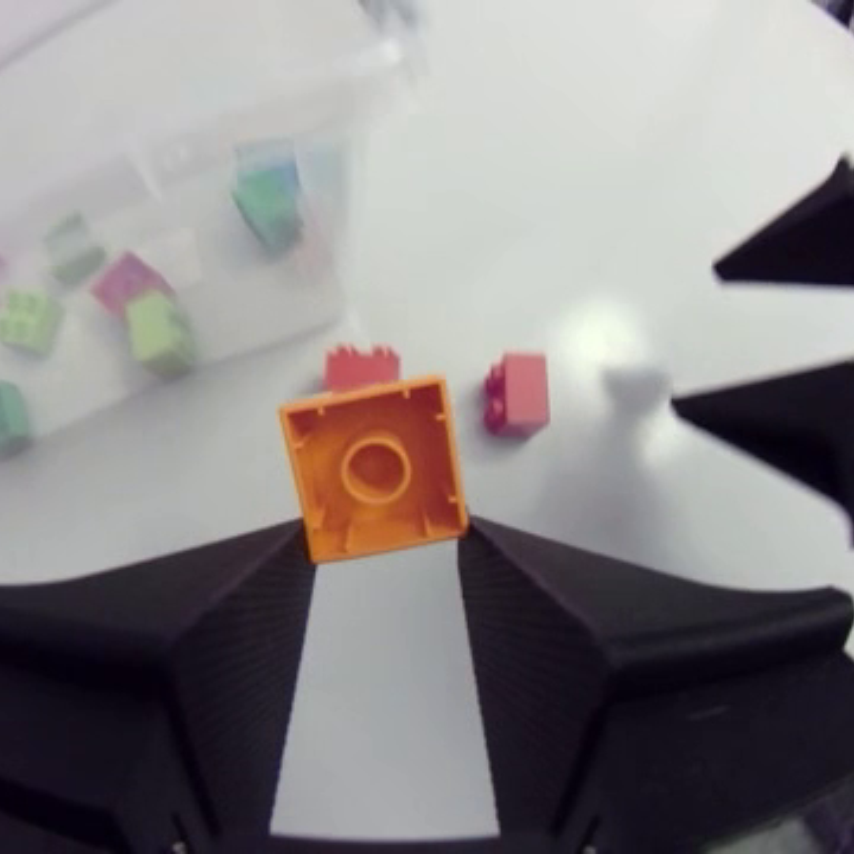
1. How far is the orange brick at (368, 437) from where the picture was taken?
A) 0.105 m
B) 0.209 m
A)
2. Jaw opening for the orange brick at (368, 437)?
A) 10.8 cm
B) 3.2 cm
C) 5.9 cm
B)
